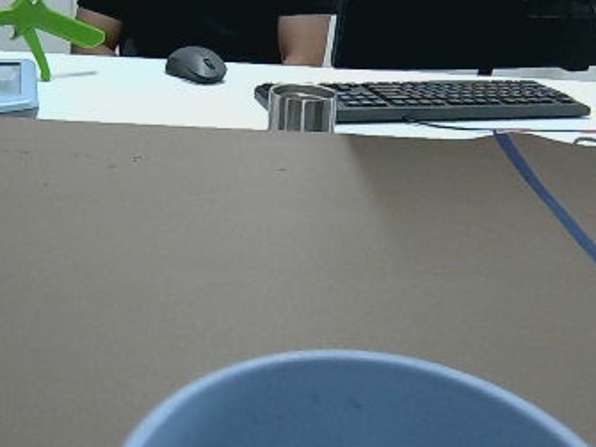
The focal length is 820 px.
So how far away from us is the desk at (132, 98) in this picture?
1081 millimetres
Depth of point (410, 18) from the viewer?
704 millimetres
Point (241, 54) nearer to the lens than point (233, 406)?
no
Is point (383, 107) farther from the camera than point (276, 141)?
yes
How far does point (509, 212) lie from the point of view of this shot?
520 millimetres
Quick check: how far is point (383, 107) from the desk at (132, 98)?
329 millimetres
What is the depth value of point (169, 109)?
1040 millimetres
